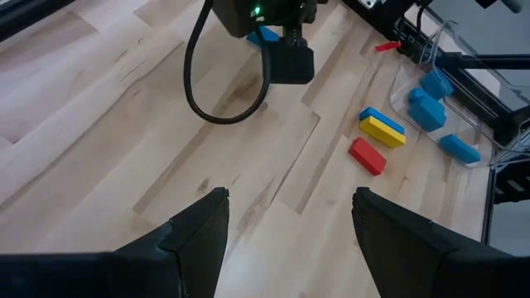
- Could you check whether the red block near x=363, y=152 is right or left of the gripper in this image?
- right
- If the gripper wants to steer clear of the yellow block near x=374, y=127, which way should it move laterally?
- left
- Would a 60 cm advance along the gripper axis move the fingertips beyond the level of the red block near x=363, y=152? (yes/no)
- yes
